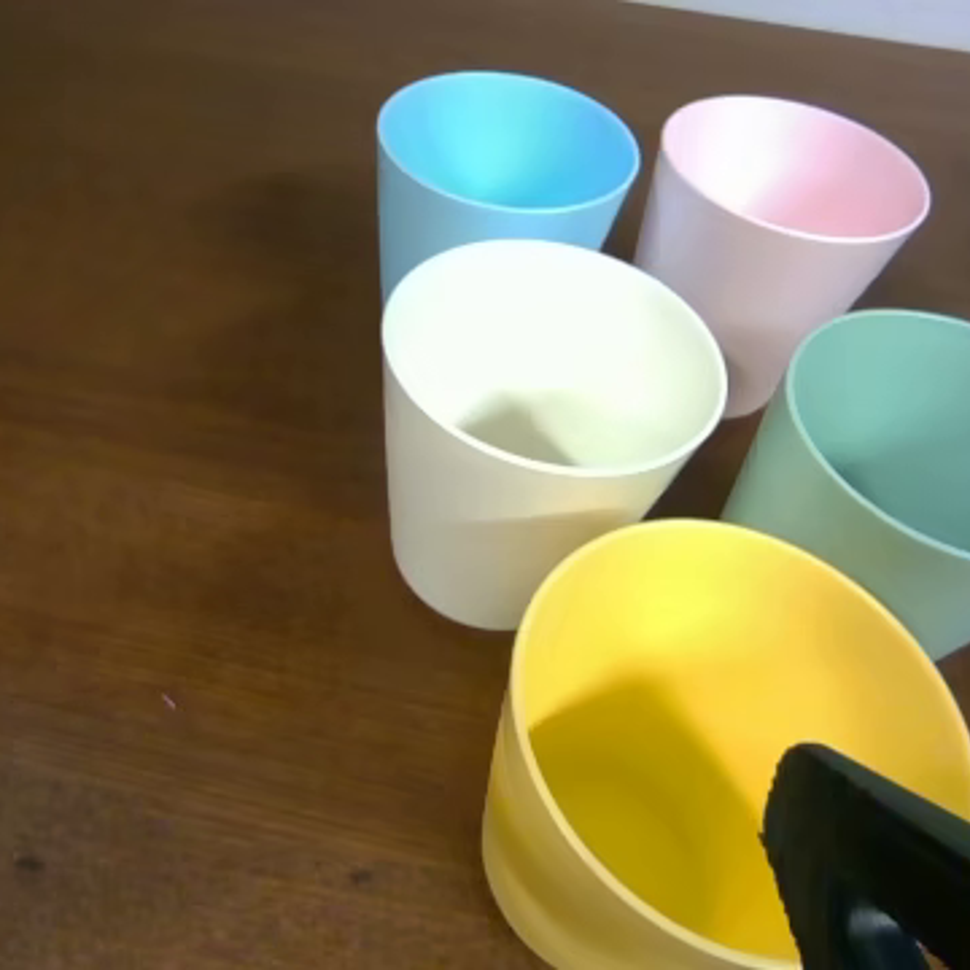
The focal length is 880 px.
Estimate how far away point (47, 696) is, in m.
0.226
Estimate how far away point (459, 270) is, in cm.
21.3
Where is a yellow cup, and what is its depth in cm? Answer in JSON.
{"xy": [709, 650], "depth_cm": 18.4}
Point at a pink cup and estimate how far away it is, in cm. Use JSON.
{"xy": [809, 192], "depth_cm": 28.2}
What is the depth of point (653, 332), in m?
0.214
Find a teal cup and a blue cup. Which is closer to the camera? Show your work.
Teal cup: at (947, 470), depth ≈ 23.0 cm
Blue cup: at (505, 152), depth ≈ 28.5 cm
Comparison: 23.0 < 28.5
Closer to the camera: teal cup
